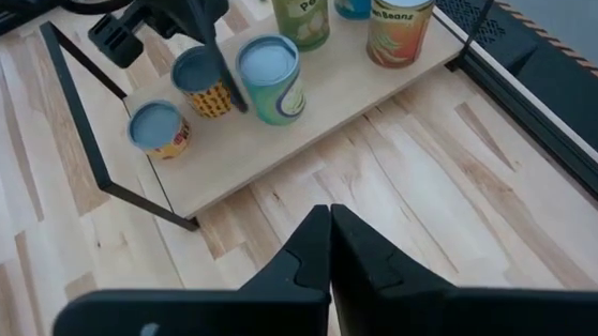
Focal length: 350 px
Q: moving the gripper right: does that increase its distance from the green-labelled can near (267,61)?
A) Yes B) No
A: A) Yes
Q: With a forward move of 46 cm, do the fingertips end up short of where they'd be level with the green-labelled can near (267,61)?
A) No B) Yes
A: A) No
